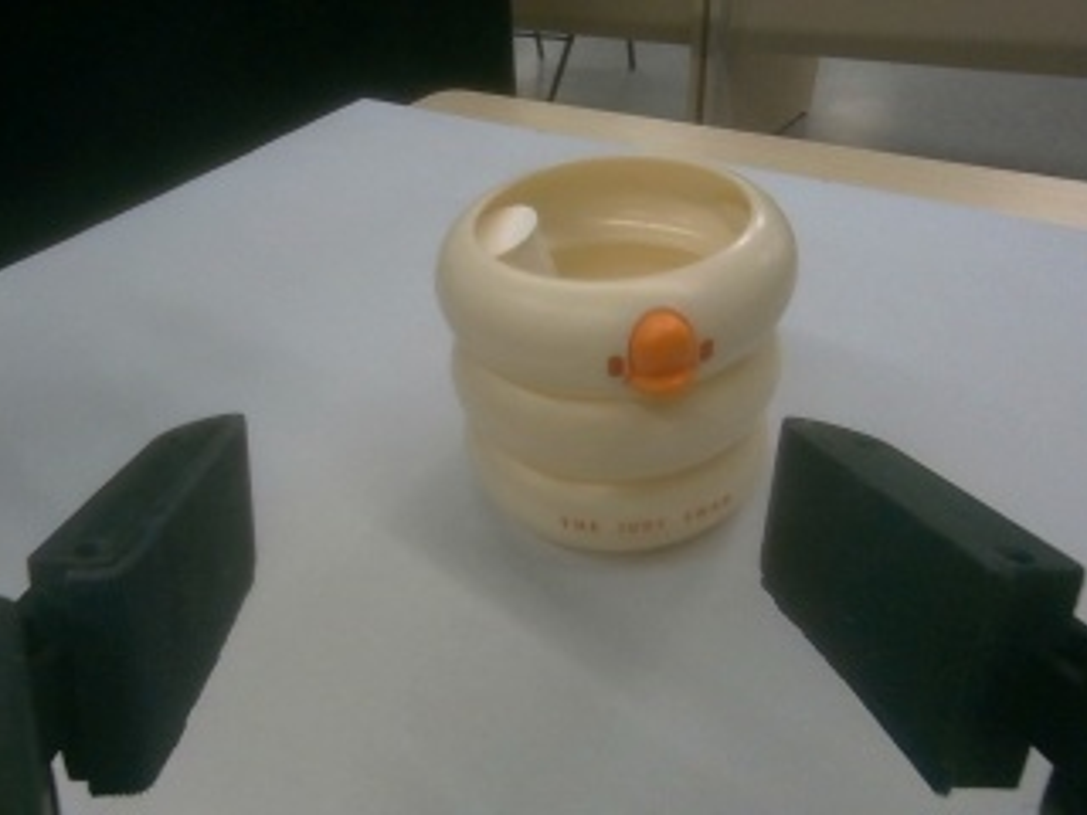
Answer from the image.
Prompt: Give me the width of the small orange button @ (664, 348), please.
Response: 1.6 centimetres

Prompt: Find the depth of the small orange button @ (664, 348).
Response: 17.7 centimetres

